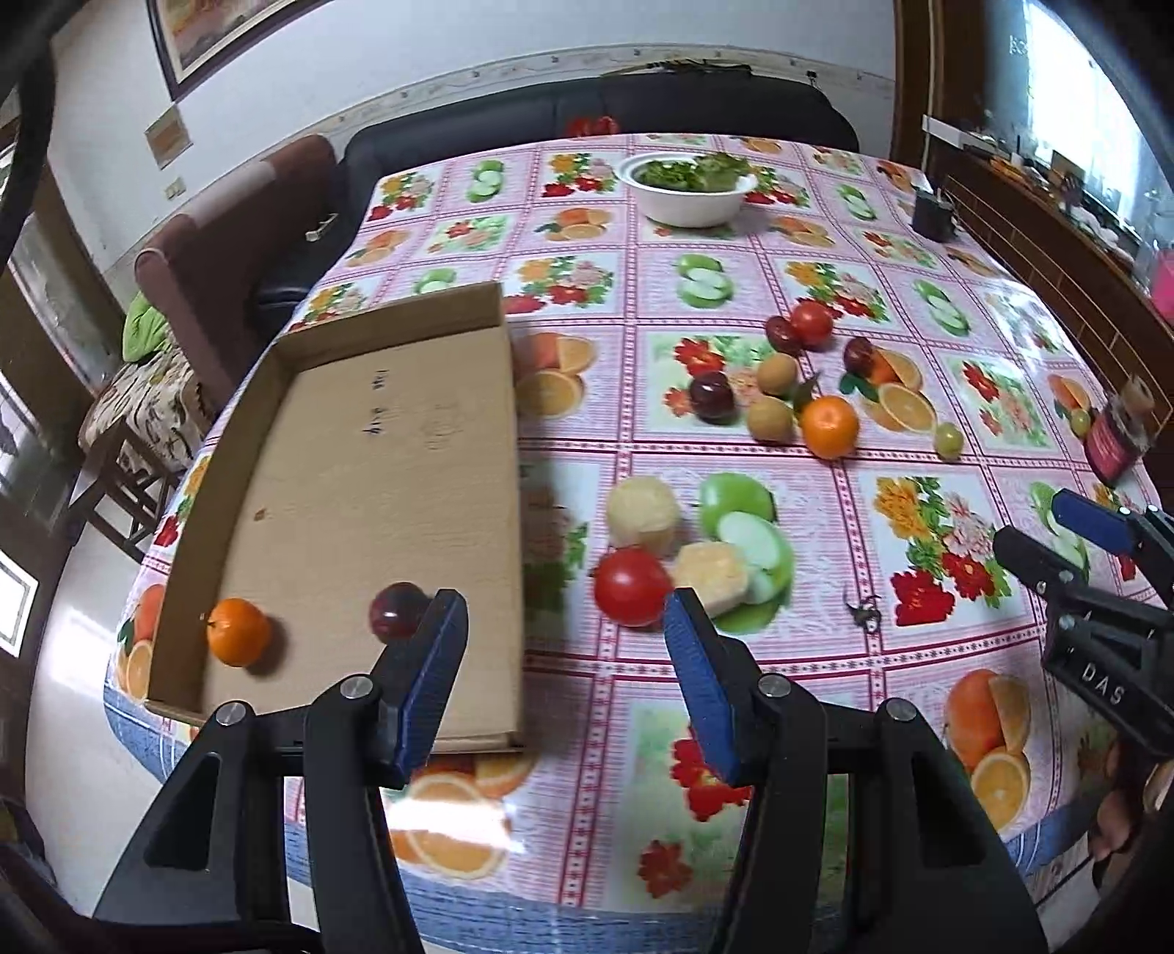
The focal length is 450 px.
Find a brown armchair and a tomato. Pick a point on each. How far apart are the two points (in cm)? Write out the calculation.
Brown armchair: at (230, 256), depth ≈ 97.0 cm
Tomato: at (633, 588), depth ≈ 17.0 cm
Difference in the image plane ≈ 127.4 cm
Depth difference = 97.0 − 17.0 = 80.0 cm
Total distance = √(difference in the image plane² + depth difference²) = √(127.4² + 80.0²) = 150.4 cm
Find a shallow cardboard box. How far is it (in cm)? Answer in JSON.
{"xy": [365, 465], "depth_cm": 25.8}
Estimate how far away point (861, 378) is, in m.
0.26
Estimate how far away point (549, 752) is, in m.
0.16
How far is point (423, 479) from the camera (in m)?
0.24
